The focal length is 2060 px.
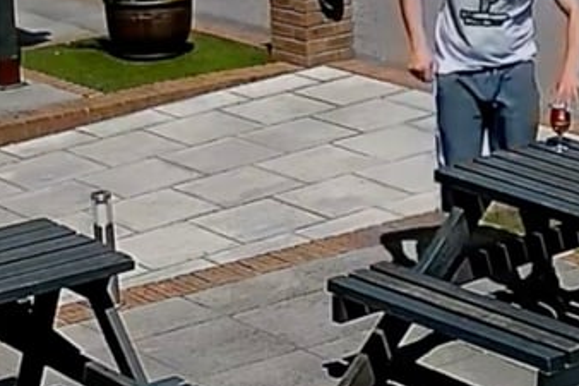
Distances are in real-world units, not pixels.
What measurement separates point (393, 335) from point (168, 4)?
19.1 feet

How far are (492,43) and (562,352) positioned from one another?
210 cm

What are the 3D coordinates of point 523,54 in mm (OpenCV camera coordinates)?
(1036, -615, 9108)

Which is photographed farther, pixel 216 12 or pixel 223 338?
pixel 216 12

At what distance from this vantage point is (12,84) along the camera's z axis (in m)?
13.4

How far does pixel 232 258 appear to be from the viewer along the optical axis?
10184 mm

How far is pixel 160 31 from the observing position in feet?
45.1

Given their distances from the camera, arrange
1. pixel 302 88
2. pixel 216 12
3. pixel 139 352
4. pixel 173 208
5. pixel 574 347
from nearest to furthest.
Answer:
pixel 574 347 < pixel 139 352 < pixel 173 208 < pixel 302 88 < pixel 216 12

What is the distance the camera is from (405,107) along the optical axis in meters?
12.6

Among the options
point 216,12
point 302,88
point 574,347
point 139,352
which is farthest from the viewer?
point 216,12

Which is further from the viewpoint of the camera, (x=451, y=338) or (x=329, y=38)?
(x=329, y=38)

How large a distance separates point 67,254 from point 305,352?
1.49 metres

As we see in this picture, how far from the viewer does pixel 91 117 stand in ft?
41.8

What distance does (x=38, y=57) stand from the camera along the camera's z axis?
14.2 metres

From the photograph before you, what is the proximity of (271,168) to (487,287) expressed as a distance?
94.3 inches

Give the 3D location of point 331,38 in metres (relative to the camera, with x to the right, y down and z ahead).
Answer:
(0.28, -1.02, 13.67)

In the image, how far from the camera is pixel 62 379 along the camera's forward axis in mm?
8644

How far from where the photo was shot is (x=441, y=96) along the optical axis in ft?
30.2

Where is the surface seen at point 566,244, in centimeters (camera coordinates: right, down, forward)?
(120, 22, 892)

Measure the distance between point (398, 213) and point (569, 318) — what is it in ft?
6.02

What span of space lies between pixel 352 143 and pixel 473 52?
2.95 meters

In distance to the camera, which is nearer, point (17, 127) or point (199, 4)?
point (17, 127)

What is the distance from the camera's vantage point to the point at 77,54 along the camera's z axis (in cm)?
1422
